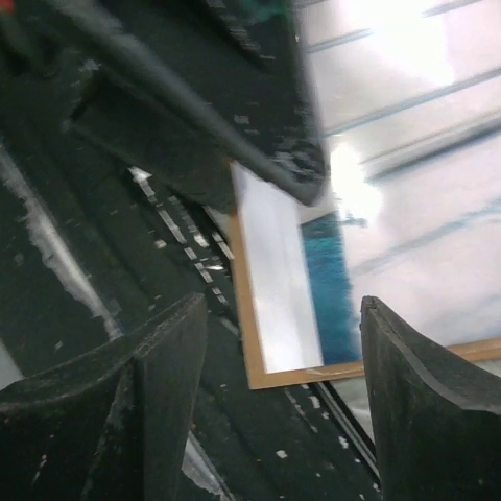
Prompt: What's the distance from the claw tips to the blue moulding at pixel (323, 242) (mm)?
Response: 71mm

